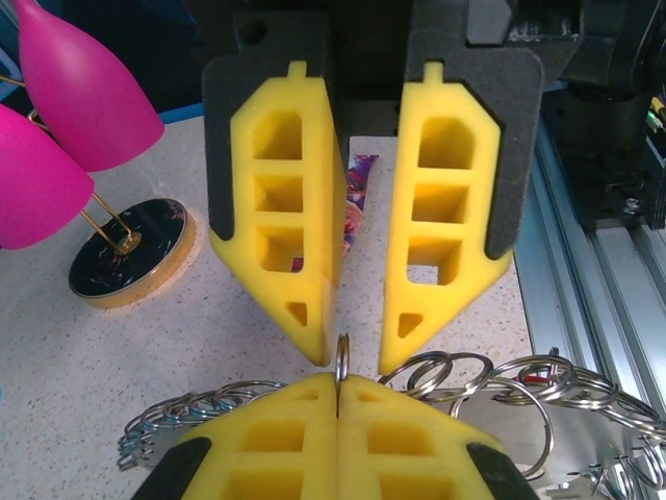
Work out how far the colourful packet at pixel [359, 171] is from the camera's viewpoint.
Options: 90.5 cm | 20.2 cm | 42.7 cm | 9.5 cm
-> 42.7 cm
Is the colourful packet at pixel [359, 171] within 3 cm of the gripper's line of approach?
Options: No | Yes
-> No
